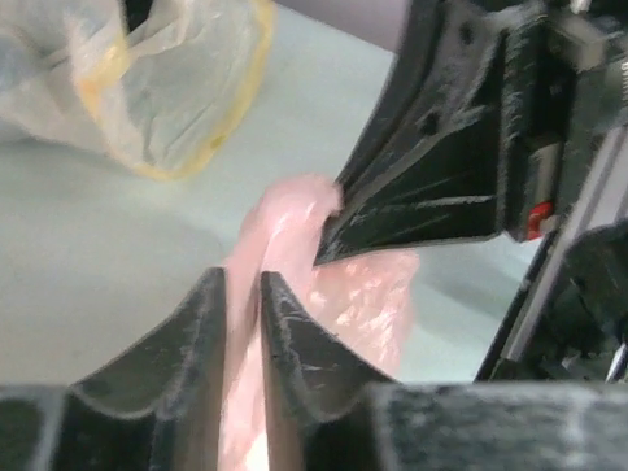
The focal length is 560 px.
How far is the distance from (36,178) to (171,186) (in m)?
0.159

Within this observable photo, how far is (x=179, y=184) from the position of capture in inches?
24.62

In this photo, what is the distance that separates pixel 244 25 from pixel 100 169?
0.250 meters

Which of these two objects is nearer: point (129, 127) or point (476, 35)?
point (476, 35)

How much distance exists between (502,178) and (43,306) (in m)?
0.473

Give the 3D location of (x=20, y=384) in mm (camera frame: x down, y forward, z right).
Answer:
(139, 493, -273)

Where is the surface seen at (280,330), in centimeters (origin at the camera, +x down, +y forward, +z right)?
(1.7, 10.0, -0.6)

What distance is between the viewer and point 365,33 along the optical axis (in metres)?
0.801

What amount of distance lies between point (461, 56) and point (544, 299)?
0.457 metres

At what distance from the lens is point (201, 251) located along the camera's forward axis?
58.3 cm

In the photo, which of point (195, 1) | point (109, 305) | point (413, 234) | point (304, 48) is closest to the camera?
point (413, 234)

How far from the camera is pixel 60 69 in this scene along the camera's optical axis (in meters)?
0.571

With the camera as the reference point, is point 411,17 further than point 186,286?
No

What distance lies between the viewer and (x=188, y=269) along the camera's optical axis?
1.872 feet

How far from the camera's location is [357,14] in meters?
0.786

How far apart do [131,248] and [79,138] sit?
0.135 m

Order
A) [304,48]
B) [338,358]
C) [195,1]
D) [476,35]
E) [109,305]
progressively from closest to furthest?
[338,358], [476,35], [109,305], [195,1], [304,48]

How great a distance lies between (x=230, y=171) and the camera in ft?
2.101

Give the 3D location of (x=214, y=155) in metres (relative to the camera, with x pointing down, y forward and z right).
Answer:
(-0.096, 0.651, -0.119)

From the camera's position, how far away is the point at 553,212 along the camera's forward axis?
0.230m

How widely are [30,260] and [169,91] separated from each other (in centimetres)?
25.1

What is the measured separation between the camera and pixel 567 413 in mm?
36

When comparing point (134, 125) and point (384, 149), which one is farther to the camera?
point (134, 125)
